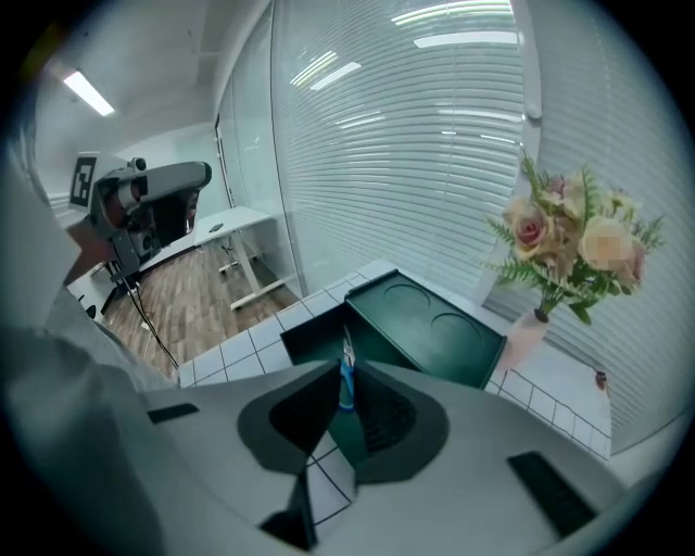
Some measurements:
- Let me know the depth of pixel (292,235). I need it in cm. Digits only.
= 106.5
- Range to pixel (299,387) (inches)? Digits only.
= 2.7
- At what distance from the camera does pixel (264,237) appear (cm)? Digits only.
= 157.0
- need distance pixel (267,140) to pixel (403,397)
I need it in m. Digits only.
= 1.268
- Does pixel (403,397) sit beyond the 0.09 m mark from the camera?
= no
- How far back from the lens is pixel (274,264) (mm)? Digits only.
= 1690
